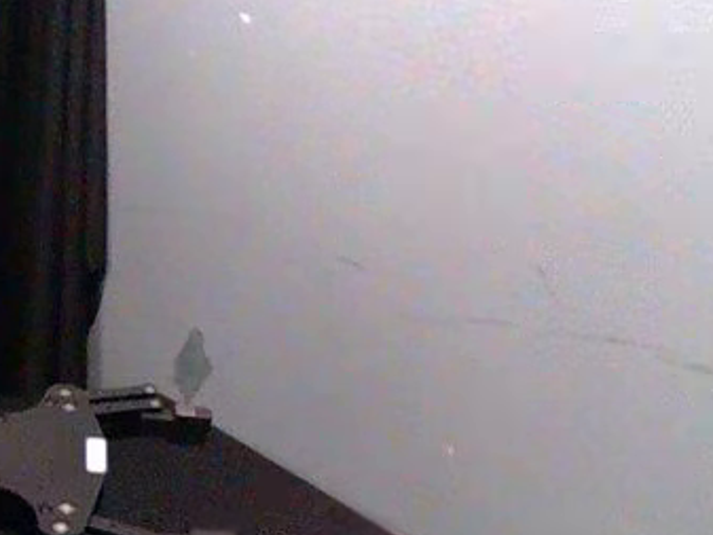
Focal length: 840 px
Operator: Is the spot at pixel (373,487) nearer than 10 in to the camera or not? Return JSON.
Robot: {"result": false}
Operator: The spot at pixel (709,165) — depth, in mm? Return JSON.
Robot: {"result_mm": 440}
